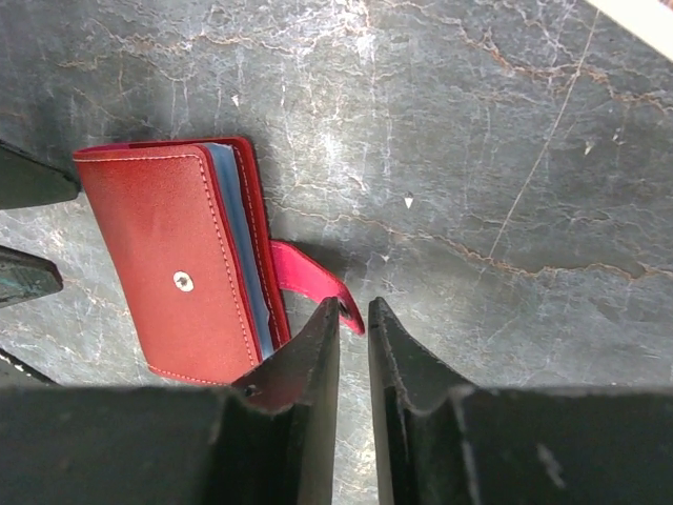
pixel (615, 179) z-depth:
13 cm.
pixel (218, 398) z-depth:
4 cm.
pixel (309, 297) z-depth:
19 cm.
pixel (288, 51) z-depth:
15 cm.
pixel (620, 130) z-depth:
12 cm.
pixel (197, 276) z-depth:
18 cm.
